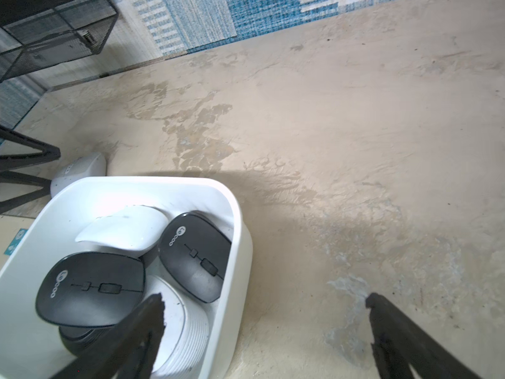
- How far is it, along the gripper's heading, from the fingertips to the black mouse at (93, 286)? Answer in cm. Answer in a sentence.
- The approach depth from the fingertips to the black mouse at (93, 286) is about 6.5 centimetres.
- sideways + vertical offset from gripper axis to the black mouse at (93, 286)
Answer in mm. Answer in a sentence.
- Aligning the claw with the black mouse at (93, 286) in the gripper's own frame takes 150 millimetres left and 66 millimetres down.
